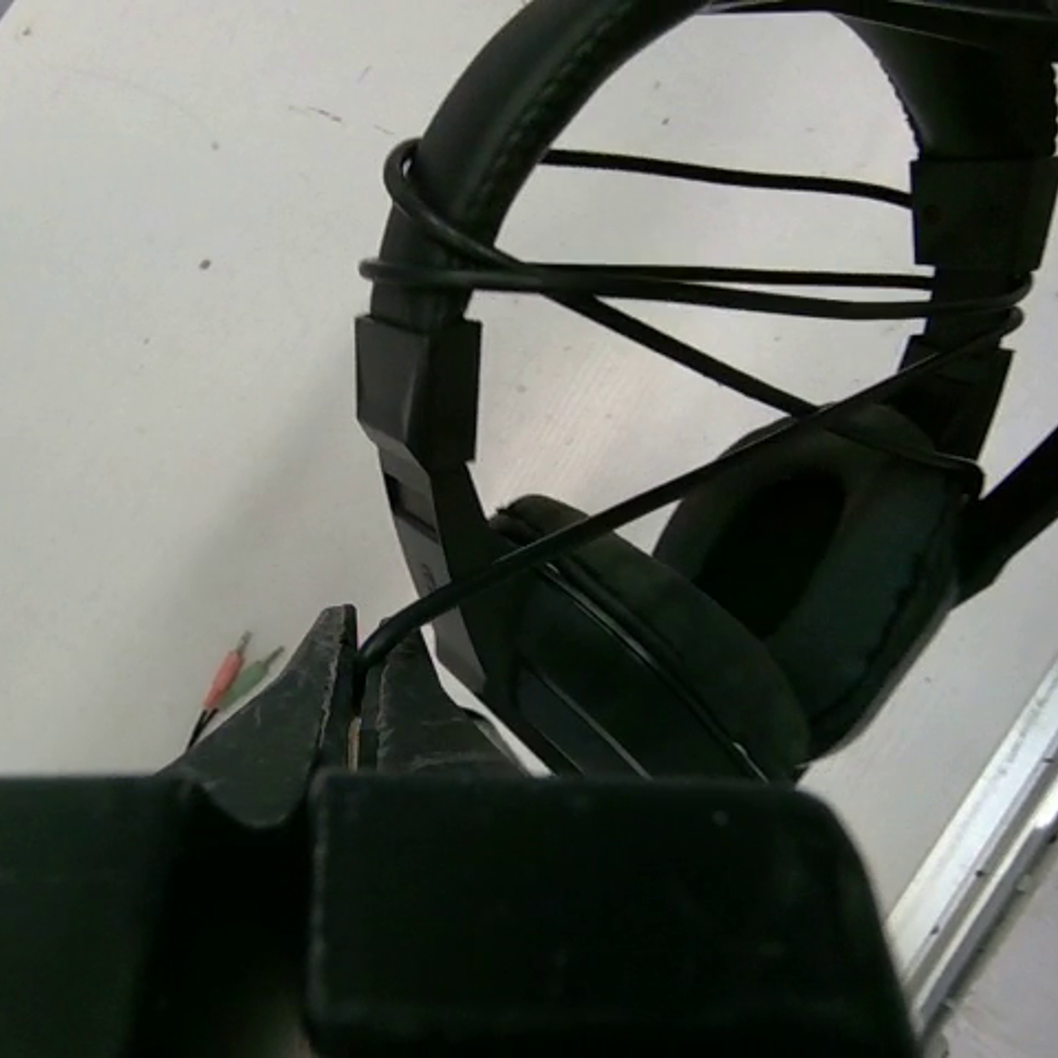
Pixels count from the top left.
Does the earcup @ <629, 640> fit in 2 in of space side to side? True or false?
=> true
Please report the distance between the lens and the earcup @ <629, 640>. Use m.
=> 0.169 m
